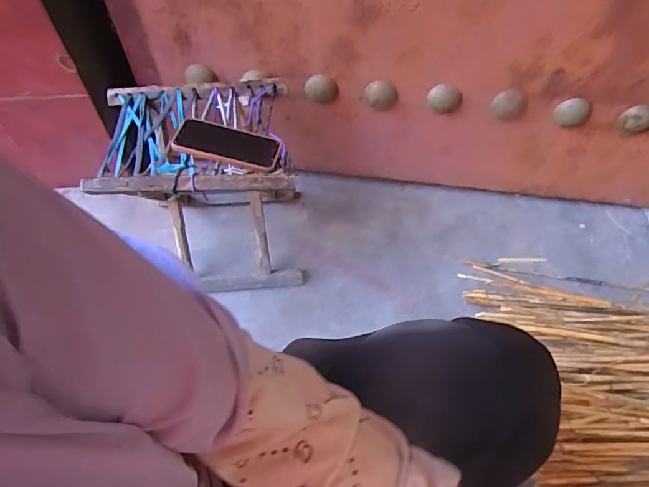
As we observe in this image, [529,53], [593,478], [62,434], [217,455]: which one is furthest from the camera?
[529,53]

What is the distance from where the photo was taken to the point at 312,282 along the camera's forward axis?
96.5 centimetres

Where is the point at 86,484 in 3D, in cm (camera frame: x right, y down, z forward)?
(-9.2, 9.3, 17.8)

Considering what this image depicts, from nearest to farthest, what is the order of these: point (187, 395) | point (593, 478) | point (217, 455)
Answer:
point (187, 395) → point (217, 455) → point (593, 478)

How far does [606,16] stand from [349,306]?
0.653 meters

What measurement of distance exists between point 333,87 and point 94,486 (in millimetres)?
820

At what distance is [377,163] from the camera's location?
1.078 metres

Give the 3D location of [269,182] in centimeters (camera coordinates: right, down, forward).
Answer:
(-8.3, -9.2, 69.7)

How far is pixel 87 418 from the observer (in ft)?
0.587

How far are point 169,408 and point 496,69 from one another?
31.76 inches

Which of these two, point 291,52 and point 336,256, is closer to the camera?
point 291,52

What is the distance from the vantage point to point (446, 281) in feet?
3.115

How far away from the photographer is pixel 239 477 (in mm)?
292

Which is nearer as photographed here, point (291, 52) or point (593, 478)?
point (593, 478)

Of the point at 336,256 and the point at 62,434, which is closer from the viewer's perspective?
the point at 62,434

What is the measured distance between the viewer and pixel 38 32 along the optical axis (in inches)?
31.59

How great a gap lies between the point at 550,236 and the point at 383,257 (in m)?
0.381

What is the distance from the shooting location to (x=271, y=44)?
33.74 inches

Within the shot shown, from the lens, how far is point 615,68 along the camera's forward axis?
78.0 centimetres

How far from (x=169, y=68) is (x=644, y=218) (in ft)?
3.565

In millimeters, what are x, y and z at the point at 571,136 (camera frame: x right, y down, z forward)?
(489, -212, 915)

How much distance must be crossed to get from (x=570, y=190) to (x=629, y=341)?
37.5cm

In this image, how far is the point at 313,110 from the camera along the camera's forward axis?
97.3cm
